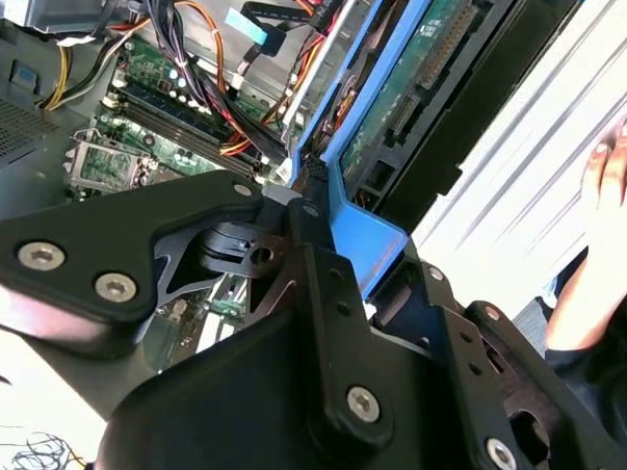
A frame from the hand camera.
### Is distance camera to the point at column 171, row 218 smaller than 2 inches?
A: No
B: Yes
A

### Quick check: how far is the point at column 148, row 35 from the point at column 98, row 376?
A: 15 inches
B: 23 inches
A

### Estimate the real-world distance between the point at column 31, row 77 and the point at column 230, row 345.
A: 8 inches
B: 4 inches
C: 35 inches
D: 17 inches
D

### For this image, determine the depth of the point at column 31, row 77.
A: 58 inches
B: 15 inches
C: 29 inches
B

### What is the distance between the camera and the point at column 148, row 35?
A: 14 inches
B: 61 inches
C: 29 inches
A

### How much distance separates the camera from the point at column 230, row 345?
A: 3 inches
B: 2 inches
A

### Now find how far the point at column 14, row 120 is from the point at column 572, row 204.
A: 22 inches
B: 41 inches
A

